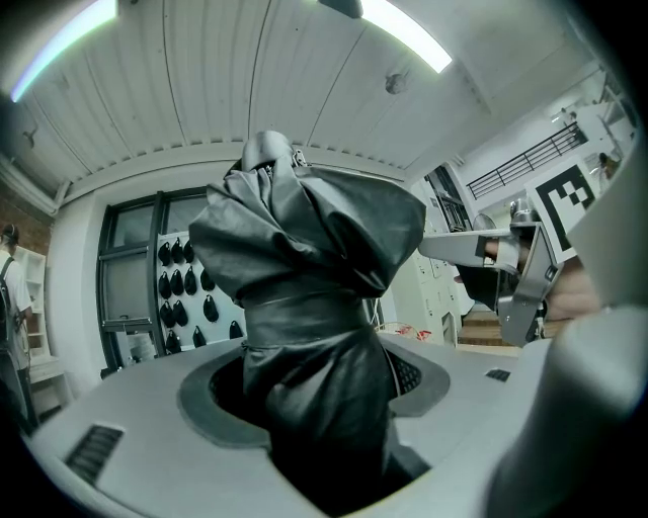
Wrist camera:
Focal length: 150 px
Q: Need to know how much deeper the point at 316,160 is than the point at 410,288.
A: 0.27 m
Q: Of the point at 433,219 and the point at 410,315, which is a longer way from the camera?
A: the point at 433,219
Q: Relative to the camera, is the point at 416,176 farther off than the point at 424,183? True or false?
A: false
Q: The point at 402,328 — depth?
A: 1.46 m
